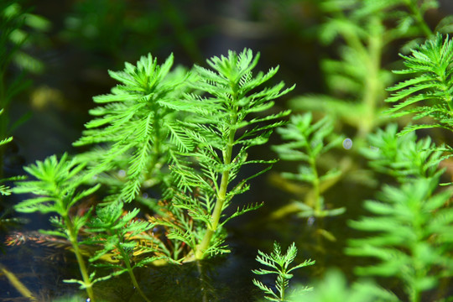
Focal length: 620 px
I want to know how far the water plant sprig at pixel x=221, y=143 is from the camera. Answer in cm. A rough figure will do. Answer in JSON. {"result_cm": 41}
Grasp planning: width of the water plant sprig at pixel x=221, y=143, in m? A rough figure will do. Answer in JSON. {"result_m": 0.07}
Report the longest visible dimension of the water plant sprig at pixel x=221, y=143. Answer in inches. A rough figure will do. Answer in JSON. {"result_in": 6}
